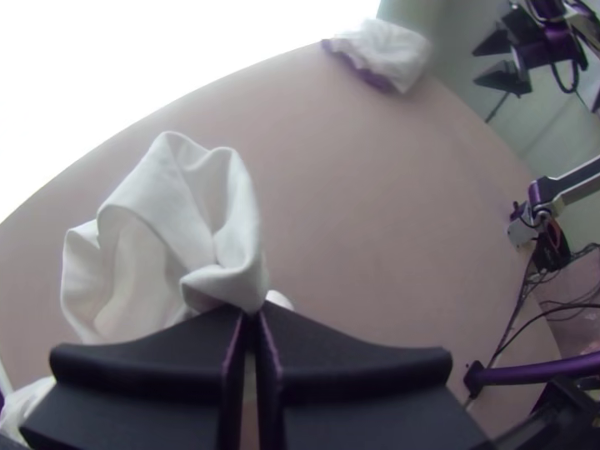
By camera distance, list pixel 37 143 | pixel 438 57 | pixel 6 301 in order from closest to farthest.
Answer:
pixel 6 301
pixel 37 143
pixel 438 57

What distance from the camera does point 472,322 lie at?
40.8 cm

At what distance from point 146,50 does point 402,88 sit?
57.7 cm

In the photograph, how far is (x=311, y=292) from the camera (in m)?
0.38

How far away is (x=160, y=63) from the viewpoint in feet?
1.70

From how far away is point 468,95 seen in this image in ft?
2.70

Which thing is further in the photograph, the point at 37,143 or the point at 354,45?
the point at 354,45

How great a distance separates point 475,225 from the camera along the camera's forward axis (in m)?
0.50

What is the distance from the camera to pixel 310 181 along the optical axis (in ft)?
1.51

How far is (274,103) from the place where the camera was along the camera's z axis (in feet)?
1.75

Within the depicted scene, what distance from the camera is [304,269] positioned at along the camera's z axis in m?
0.40

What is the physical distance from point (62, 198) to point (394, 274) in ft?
1.85

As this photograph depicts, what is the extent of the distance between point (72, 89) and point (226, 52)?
37.7 cm

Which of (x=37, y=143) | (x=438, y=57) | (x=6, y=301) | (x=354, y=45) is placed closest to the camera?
(x=6, y=301)

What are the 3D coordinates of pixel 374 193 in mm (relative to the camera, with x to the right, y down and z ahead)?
(127, -52, 476)

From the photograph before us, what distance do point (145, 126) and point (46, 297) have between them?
354 mm

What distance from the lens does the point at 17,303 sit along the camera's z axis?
0.900ft

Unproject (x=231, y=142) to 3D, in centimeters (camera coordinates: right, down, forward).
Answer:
(-11.5, -14.2, 47.0)

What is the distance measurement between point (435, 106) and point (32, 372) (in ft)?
3.27

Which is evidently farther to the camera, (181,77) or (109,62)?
(181,77)

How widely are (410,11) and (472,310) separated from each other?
3.503ft

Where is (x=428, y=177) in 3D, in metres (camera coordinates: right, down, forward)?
(0.255, -0.091, 0.520)
